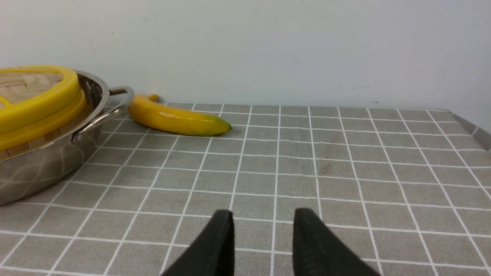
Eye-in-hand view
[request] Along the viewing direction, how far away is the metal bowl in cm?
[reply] Maybe 33.6 cm.
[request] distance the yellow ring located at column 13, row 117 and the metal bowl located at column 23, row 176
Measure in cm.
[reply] Approximately 6.3 cm.
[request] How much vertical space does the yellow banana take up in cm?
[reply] It stands 3.3 cm high.
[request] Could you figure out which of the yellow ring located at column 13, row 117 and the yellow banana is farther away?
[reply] The yellow banana, I'd say.
